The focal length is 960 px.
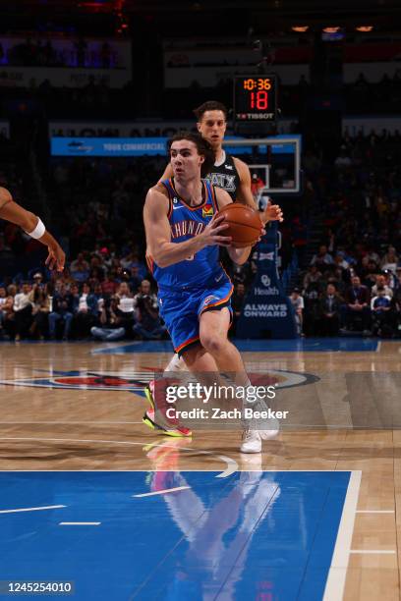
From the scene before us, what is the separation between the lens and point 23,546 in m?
4.20

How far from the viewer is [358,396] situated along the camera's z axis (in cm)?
1004

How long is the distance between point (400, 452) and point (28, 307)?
14833 mm

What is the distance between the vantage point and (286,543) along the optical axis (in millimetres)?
4246

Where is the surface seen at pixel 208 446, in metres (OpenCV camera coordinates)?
(0.06, 1.08, 7.05)

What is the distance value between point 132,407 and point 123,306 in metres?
10.3

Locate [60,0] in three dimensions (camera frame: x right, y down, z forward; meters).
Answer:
(-4.18, -8.96, 28.52)

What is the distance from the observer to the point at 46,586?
357 cm

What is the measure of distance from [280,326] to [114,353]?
427cm

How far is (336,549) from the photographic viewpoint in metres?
4.14

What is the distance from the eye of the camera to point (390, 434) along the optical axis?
752cm

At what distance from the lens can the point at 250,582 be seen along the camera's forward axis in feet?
12.0

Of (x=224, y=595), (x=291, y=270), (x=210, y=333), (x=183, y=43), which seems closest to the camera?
(x=224, y=595)

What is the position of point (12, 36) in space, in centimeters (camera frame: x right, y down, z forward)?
(-652, -914, 3309)

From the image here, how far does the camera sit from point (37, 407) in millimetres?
9422

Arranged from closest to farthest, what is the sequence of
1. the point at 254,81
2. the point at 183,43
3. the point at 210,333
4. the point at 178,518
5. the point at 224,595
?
1. the point at 224,595
2. the point at 178,518
3. the point at 210,333
4. the point at 254,81
5. the point at 183,43

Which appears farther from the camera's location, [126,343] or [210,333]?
[126,343]

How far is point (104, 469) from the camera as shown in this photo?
616 cm

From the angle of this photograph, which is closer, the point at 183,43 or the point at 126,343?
the point at 126,343

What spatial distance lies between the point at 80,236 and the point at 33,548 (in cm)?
2247

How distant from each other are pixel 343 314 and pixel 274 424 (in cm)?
1295

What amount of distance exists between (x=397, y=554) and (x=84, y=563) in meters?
1.33

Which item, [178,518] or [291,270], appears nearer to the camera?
[178,518]
